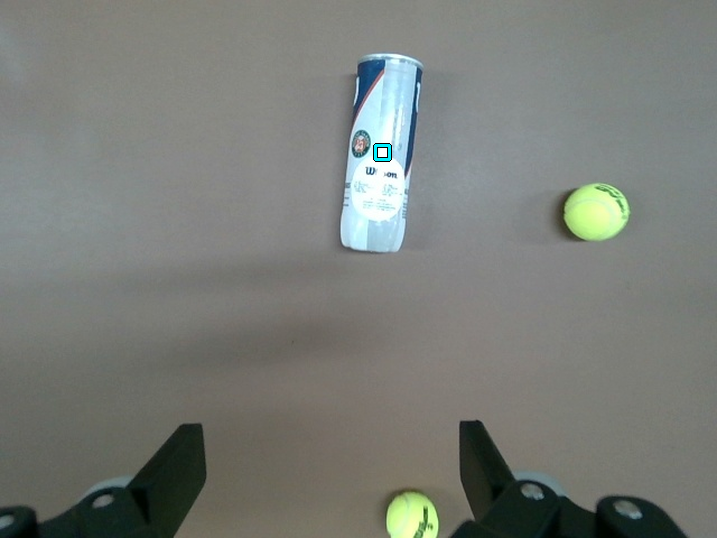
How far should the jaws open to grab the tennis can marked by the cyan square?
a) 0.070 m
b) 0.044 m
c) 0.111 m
a)
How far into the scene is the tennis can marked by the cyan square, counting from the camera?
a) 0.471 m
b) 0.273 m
a)
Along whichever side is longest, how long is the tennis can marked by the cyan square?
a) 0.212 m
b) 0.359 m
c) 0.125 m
a)
